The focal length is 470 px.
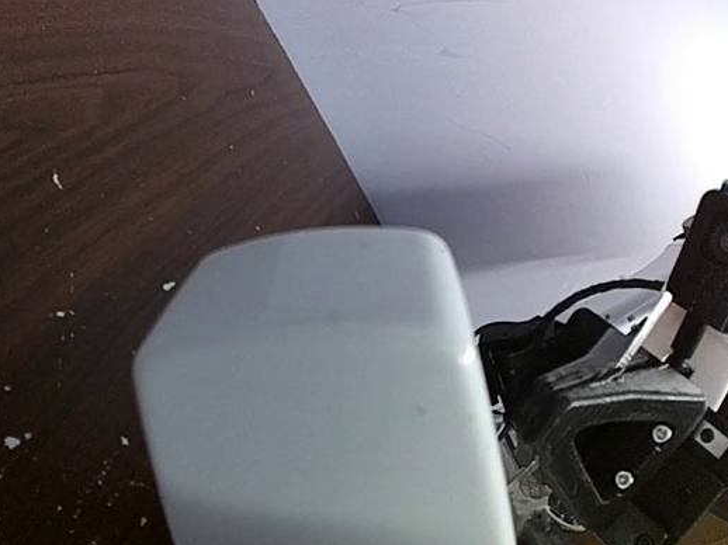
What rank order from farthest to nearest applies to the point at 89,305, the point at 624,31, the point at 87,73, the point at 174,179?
the point at 624,31, the point at 174,179, the point at 87,73, the point at 89,305

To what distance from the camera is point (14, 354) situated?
118mm

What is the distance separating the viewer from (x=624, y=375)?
13.2cm

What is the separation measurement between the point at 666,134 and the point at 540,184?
192mm

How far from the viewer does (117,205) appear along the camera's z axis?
0.186 metres

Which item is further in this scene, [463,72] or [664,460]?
[463,72]

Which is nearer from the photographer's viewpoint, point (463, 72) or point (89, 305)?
point (89, 305)

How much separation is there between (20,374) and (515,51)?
0.566 meters

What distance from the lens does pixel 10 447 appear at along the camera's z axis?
105 millimetres

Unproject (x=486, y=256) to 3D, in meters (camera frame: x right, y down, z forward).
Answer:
(0.165, -0.023, 0.621)

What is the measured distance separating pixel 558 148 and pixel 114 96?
1.668 feet

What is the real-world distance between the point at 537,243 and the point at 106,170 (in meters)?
0.542

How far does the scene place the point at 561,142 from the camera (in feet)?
1.786

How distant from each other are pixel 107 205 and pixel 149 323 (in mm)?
54

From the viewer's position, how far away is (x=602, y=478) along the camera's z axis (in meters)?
0.140

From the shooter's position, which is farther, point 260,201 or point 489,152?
point 489,152

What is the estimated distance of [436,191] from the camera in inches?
23.37

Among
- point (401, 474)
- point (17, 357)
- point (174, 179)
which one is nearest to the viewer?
point (401, 474)

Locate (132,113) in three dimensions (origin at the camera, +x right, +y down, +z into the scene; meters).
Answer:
(-0.119, -0.084, 0.215)

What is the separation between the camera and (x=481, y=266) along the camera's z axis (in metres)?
0.628

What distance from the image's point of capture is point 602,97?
20.15 inches

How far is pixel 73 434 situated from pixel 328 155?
0.400m

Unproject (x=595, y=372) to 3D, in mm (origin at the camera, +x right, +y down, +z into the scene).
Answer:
(69, 29, 127)
